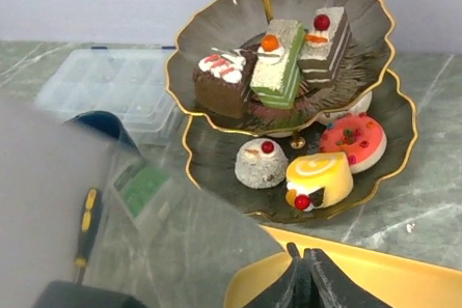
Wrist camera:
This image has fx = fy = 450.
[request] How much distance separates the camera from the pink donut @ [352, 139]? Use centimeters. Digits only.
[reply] 45.2
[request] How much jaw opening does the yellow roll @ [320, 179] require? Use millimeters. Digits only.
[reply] 62
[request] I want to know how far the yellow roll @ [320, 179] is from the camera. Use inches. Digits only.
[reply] 16.3
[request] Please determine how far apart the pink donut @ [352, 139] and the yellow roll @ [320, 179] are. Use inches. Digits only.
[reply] 2.6
